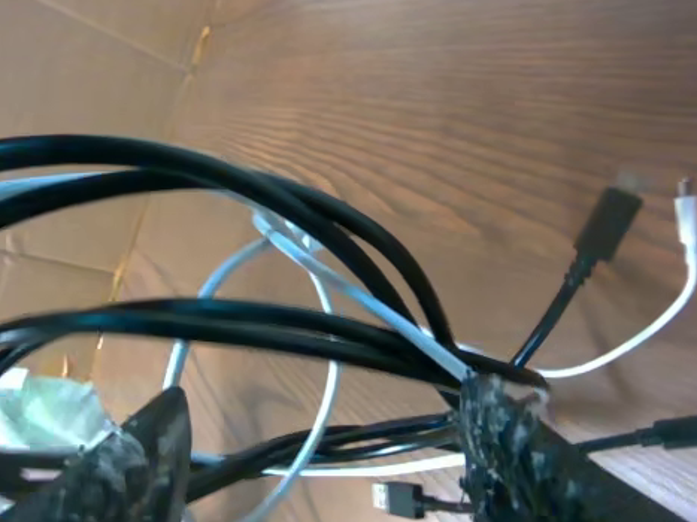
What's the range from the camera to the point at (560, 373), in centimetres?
Roughly 26.8 centimetres from the viewpoint.
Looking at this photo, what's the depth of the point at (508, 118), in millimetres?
The point at (508, 118) sits about 331 millimetres away.
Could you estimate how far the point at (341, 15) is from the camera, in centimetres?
The point at (341, 15) sits about 51.4 centimetres away.
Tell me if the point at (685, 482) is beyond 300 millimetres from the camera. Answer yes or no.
no
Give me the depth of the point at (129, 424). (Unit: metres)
It's 0.081 metres away.
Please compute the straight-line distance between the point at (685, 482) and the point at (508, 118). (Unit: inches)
That's roughly 8.8 inches.
